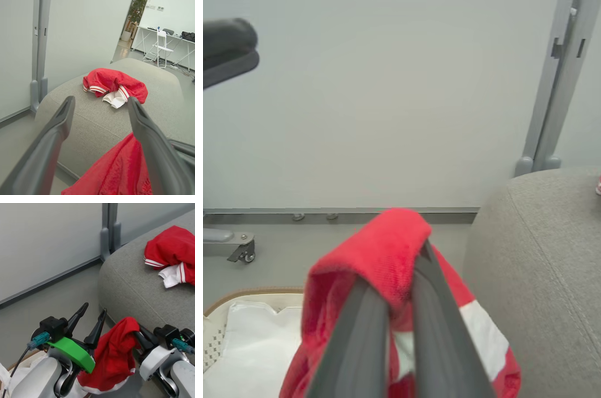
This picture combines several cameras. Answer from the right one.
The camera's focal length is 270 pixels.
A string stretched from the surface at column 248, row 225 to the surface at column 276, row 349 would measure fifty centimetres.
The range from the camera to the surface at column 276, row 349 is forty-eight centimetres.
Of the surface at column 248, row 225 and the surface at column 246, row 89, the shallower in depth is the surface at column 246, row 89.
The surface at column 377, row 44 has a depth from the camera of fifty-five centimetres.
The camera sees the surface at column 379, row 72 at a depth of fifty-eight centimetres.
